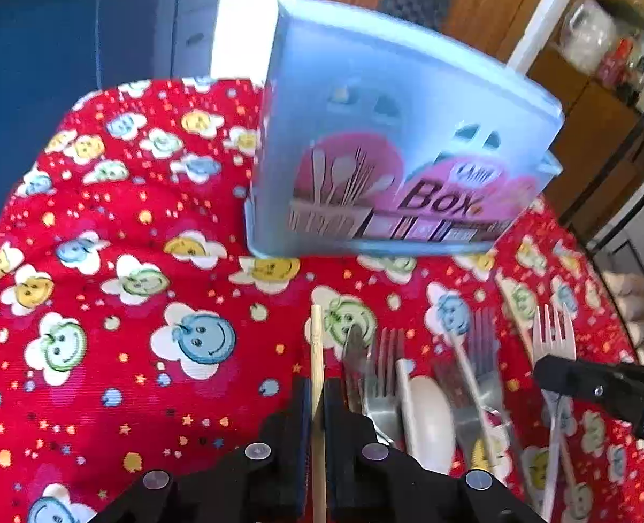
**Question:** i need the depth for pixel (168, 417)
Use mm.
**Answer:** ~121 millimetres.

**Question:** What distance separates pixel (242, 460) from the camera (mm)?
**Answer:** ~68 millimetres.

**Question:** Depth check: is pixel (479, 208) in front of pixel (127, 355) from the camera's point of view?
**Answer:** No.

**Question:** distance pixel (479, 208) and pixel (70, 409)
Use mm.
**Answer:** ~248 millimetres.

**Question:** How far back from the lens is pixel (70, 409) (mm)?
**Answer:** ~106 millimetres.

